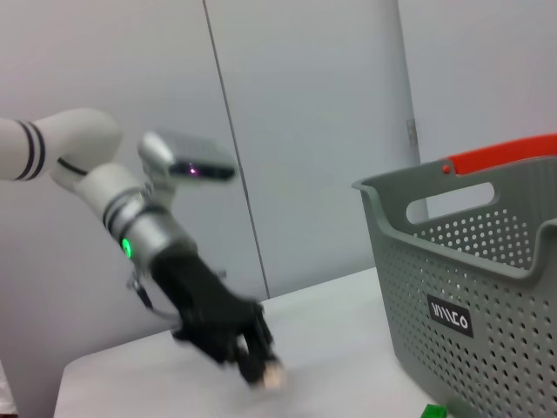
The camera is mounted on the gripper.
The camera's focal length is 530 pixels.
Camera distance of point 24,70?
That's 28.7 in.
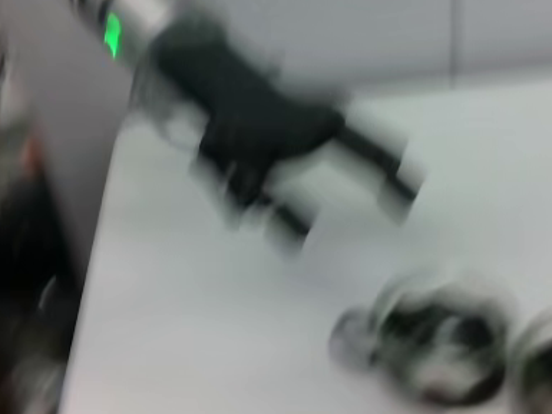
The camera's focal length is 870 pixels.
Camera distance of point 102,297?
That's 21.4 in.
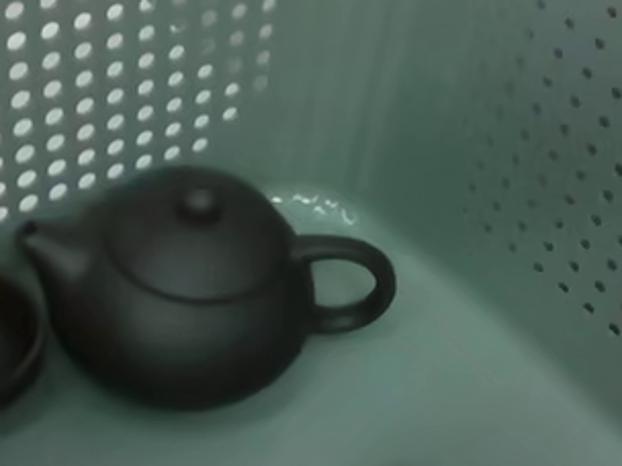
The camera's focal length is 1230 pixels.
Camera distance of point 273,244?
That's 14.4 in.
